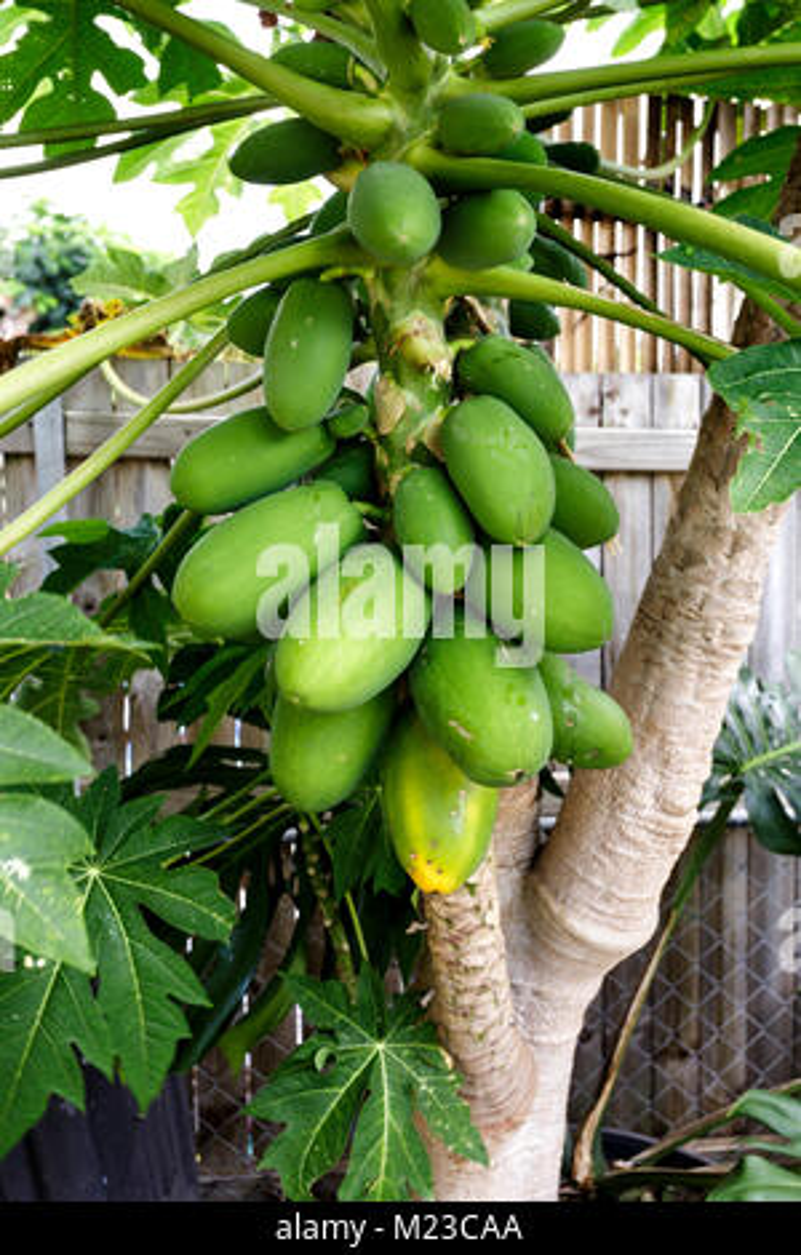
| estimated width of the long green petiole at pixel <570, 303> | 0.02 metres |
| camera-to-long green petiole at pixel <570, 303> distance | 1.75 metres |
